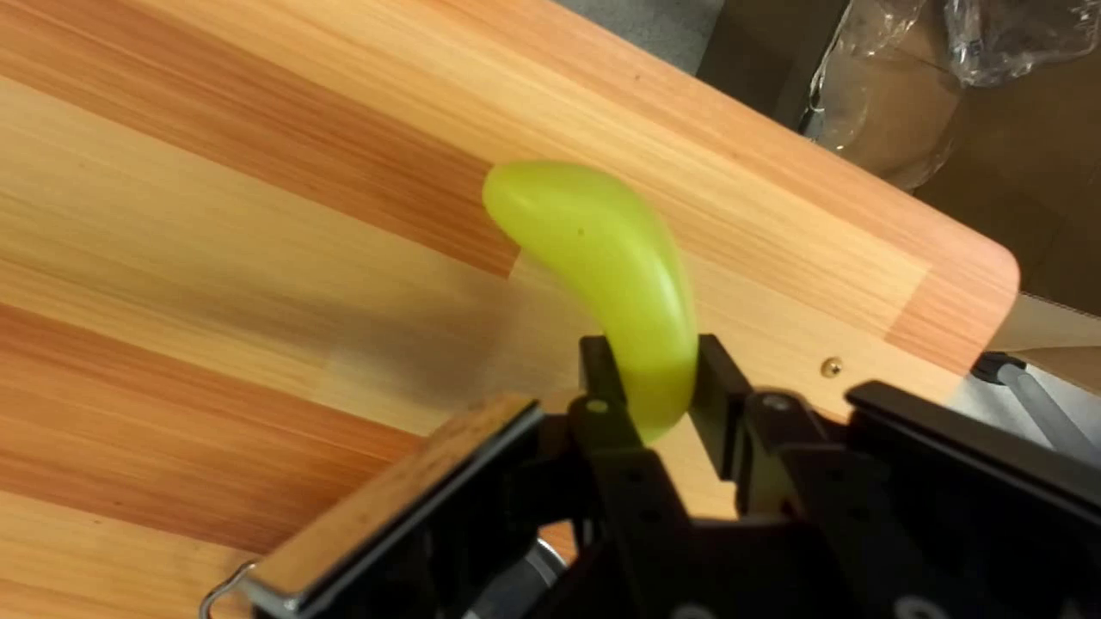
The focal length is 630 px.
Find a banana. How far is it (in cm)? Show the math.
Position in the image: (616, 245)
Edge pixels: (536, 160), (691, 387)
Size in pixels = √((691 − 536)² + (387 − 160)²) = 275 px
Real size ≈ 6.6 cm
Distance = focal length × real size ÷ size in pixels = 630 × 6.6 ÷ 275 = 15.1 cm
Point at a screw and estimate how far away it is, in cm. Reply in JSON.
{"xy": [832, 367], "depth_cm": 22.9}
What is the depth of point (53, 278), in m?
0.18
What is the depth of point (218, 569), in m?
0.21
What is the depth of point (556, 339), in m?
0.21
